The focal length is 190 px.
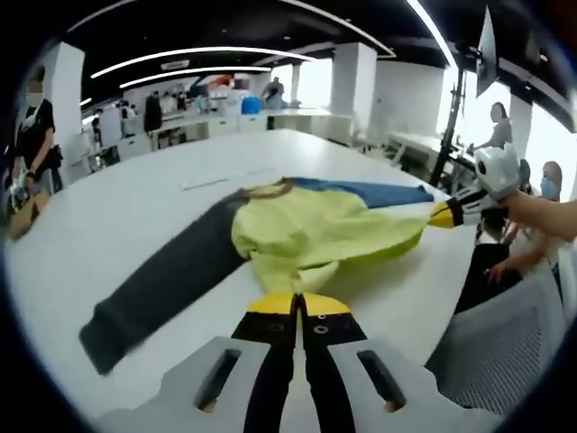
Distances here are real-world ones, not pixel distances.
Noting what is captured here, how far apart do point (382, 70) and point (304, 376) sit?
5.306 metres

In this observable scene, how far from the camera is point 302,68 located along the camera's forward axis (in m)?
4.484

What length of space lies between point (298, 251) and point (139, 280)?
25.2 centimetres

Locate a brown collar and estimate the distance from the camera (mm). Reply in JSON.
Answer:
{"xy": [266, 189], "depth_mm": 446}

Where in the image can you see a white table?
(108, 216)

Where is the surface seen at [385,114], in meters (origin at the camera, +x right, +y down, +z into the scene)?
(2.131, -2.386, 3.796)

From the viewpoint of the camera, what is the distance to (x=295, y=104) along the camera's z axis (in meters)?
3.998

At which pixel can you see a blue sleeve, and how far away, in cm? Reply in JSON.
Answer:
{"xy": [370, 193], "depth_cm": 46.8}

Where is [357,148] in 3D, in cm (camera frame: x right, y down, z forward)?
(114.4, -122.6, 333.5)

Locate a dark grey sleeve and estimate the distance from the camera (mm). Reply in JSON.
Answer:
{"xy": [153, 289], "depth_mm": 196}

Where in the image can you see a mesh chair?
(505, 352)

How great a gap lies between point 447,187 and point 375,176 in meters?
1.685

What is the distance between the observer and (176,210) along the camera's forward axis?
36.1cm

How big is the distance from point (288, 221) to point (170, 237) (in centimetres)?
22.0

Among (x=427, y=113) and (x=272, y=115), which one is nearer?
(x=272, y=115)

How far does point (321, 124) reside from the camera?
9.786 ft

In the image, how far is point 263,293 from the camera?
22.7 centimetres

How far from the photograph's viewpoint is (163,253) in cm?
25.4

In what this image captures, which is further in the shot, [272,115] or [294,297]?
[272,115]

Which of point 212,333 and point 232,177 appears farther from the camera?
point 232,177

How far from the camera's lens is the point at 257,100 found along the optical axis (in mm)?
2203

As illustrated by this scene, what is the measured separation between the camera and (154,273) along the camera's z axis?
217mm
